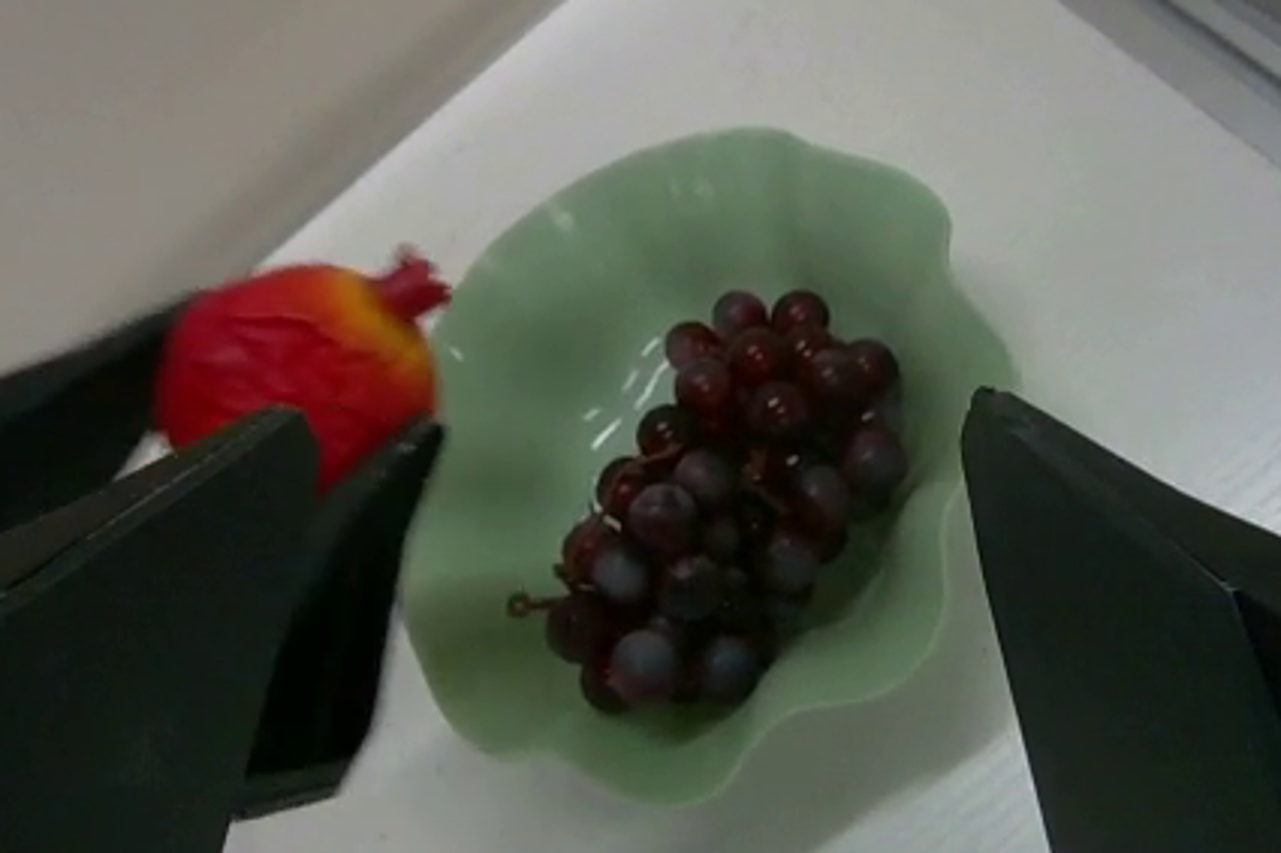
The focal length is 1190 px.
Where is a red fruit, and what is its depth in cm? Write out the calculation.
Location: (324, 342)
Edges: (157, 396), (432, 360)
Span in the image = sqrt((432 - 157)**2 + (396 - 360)**2) = 277 px
Real span ~ 6.4 cm
Distance = focal length * real span / span in the image = 1190 * 6.4 / 277 = 27.5 cm
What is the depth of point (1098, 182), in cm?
42.3
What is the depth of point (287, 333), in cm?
27.4
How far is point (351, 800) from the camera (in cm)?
45.2
